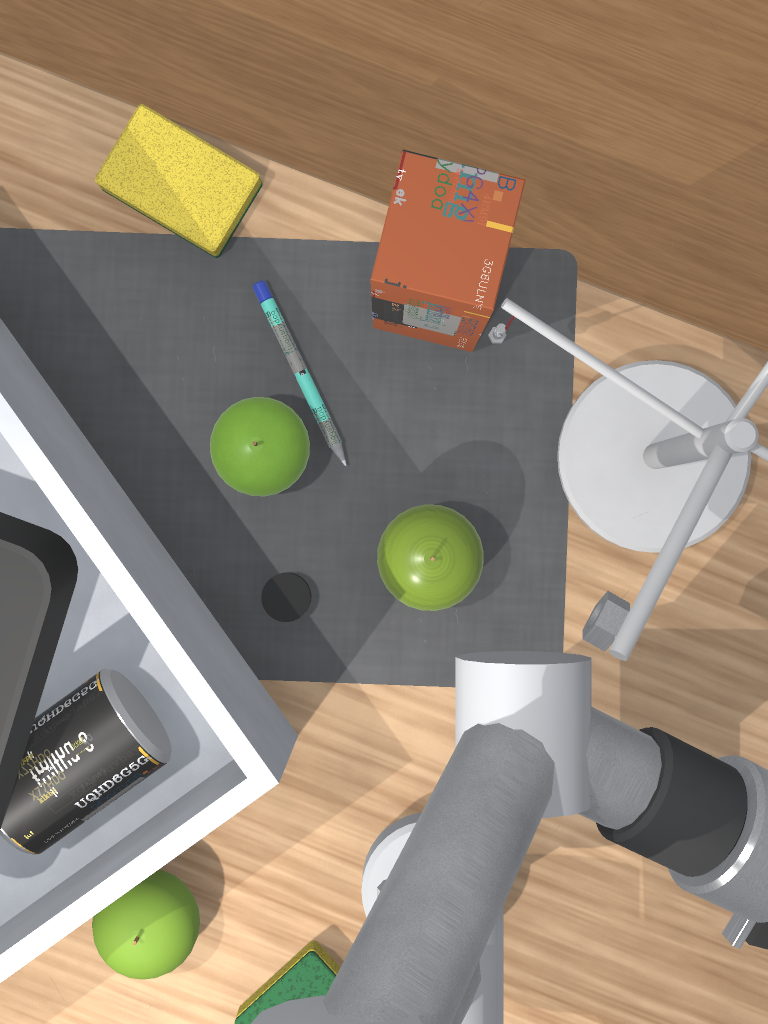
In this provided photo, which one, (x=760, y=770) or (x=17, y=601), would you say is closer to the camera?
(x=760, y=770)

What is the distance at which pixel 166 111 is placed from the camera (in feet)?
5.666

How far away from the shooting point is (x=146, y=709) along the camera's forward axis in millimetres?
898

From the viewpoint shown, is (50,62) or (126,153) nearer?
(126,153)

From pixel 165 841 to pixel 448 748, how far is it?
238mm

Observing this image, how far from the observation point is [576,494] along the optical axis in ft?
2.983

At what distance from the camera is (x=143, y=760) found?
2.805ft

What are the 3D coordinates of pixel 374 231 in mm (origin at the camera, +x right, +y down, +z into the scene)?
(-6, -192, 925)

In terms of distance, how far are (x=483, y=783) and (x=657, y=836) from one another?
119 mm

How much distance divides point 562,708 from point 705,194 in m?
1.207

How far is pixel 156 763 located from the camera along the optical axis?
864 millimetres

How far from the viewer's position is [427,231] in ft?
2.429

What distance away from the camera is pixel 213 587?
0.923m

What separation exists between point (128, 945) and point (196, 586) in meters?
0.236

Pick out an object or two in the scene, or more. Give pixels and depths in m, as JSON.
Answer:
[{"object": "can", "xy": [82, 760], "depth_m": 0.845}, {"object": "nut", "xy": [605, 621], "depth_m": 0.700}]

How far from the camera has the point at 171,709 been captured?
91.9 cm

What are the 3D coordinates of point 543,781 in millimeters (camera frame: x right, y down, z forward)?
(78, 132, 664)

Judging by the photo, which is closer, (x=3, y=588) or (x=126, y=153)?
(x=3, y=588)
